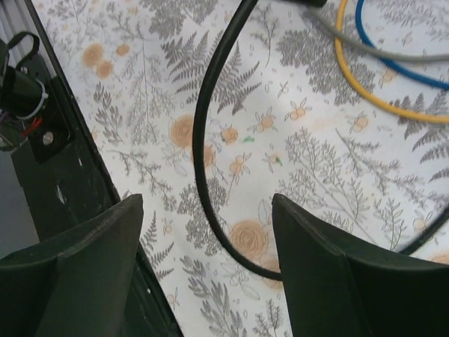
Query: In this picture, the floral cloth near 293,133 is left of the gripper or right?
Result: Right, that's it.
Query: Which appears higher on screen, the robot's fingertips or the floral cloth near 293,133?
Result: In the photo, the floral cloth near 293,133 appears higher than the robot's fingertips.
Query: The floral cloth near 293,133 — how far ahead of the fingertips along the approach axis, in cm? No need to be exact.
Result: Approx. 14 cm.
